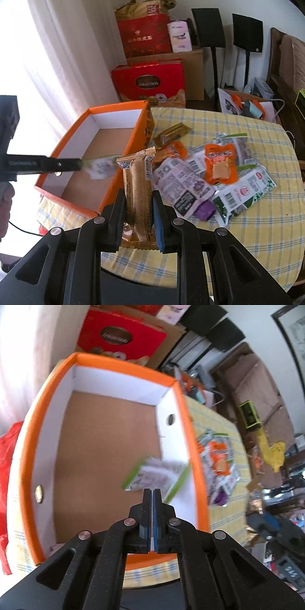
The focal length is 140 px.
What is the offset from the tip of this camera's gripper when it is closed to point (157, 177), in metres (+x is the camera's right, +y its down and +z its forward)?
(0.020, 0.003, 0.115)

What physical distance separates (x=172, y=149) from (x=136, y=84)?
478mm

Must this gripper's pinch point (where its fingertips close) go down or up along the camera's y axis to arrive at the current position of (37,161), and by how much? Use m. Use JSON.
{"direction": "up", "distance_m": 0.030}

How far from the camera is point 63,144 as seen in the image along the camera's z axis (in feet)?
0.95

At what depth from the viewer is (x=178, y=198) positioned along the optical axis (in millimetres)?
215

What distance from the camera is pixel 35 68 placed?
0.26 m

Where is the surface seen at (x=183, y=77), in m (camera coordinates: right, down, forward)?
(0.140, -0.323, 0.555)

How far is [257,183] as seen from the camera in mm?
203

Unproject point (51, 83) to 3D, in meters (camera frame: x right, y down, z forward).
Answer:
(-0.294, -0.210, 0.317)

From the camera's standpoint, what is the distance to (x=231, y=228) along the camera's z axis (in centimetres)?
18.1

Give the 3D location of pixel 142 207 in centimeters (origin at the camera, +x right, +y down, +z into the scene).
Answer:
(-0.6, 3.9, 9.7)

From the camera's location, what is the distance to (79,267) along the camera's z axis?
3.7 cm

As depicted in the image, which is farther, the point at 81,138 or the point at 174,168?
the point at 81,138

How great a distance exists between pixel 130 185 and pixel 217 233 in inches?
2.70

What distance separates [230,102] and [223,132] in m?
0.44

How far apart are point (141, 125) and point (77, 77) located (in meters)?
0.33

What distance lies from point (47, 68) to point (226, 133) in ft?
1.66

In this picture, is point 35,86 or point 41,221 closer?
point 41,221

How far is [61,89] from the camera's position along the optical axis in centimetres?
33.8

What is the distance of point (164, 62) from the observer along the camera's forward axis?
0.54 m

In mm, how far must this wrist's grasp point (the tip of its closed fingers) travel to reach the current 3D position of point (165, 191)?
107

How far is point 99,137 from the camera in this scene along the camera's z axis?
0.38m

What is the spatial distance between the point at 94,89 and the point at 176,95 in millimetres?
365

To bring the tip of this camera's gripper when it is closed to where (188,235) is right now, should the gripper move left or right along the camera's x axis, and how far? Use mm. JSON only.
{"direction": "right", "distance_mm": 31}

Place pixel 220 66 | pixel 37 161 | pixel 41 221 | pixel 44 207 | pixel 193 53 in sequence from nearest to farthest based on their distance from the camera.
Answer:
1. pixel 37 161
2. pixel 41 221
3. pixel 44 207
4. pixel 193 53
5. pixel 220 66

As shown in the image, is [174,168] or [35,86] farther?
[35,86]

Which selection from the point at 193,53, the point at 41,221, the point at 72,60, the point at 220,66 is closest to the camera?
the point at 41,221
